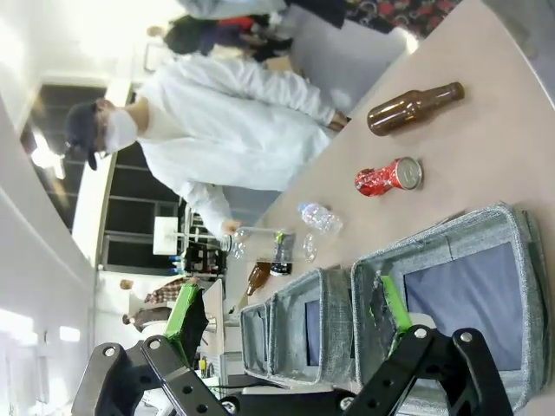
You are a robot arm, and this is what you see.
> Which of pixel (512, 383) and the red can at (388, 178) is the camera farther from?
red can at (388, 178)
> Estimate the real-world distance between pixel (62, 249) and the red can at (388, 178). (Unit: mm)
4286
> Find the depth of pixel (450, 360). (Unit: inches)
3.5
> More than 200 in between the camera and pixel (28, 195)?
no
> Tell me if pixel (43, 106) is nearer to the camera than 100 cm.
no
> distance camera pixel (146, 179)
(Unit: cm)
467.7
